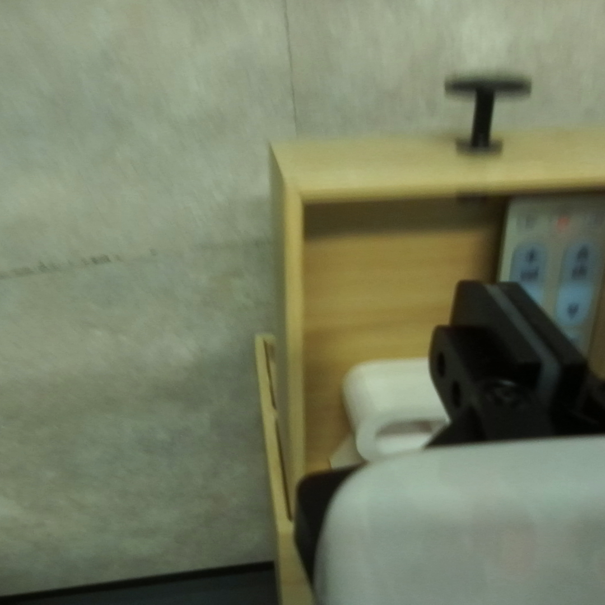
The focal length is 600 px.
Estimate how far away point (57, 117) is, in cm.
32.6
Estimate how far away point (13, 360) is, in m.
0.405
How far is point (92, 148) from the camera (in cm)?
33.5
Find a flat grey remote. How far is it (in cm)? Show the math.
Location: (558, 252)
Edges: (500, 253), (603, 274)
Size in pixels = sqrt((603 - 500)^2 + (274 - 253)^2) = 105 px
Real size ≈ 4.9 cm
Distance from the camera = focal length * real size / size in pixels = 600 * 4.9 / 105 = 28.0 cm
